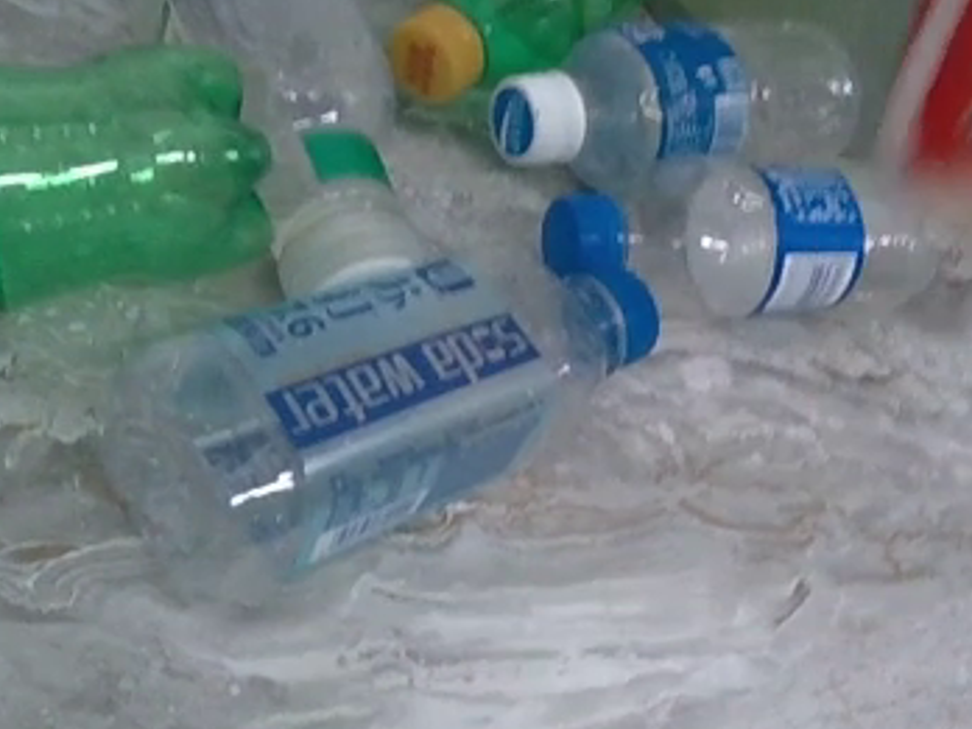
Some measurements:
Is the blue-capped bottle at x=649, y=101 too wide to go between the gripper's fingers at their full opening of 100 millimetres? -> No
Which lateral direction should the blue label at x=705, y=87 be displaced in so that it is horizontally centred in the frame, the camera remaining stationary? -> left
